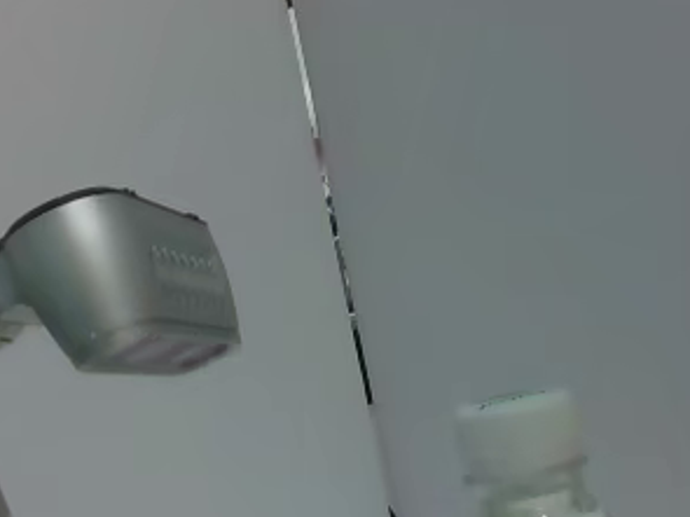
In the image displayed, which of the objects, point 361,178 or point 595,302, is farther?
point 361,178

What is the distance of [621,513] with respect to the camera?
74.4 centimetres

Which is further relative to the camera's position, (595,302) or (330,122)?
(330,122)

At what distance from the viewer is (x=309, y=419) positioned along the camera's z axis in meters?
0.939

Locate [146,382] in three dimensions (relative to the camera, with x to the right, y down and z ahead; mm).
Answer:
(-125, 78, 890)

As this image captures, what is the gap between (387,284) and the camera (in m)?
0.907

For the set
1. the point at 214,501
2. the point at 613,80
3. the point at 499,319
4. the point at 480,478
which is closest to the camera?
the point at 480,478

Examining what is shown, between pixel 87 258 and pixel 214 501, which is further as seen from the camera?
pixel 214 501

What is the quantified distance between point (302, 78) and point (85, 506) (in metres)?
0.313

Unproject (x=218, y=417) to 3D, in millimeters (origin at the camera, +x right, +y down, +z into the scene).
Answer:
(-81, 103, 911)

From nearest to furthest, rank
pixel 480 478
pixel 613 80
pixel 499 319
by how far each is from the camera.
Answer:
1. pixel 480 478
2. pixel 613 80
3. pixel 499 319

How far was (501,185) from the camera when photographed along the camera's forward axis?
780mm

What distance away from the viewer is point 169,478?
0.894 m

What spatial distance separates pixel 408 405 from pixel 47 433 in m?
0.228

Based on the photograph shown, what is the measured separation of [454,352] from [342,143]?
0.164 meters

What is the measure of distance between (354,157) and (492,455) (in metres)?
0.570

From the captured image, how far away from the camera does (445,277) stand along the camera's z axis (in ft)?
2.781

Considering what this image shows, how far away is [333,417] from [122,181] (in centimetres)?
21.1

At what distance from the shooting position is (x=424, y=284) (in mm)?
867

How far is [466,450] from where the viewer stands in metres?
0.363

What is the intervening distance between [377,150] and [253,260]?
113 mm

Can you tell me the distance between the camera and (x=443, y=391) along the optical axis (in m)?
0.875

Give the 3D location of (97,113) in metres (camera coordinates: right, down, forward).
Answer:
(-0.154, -0.090, 0.887)
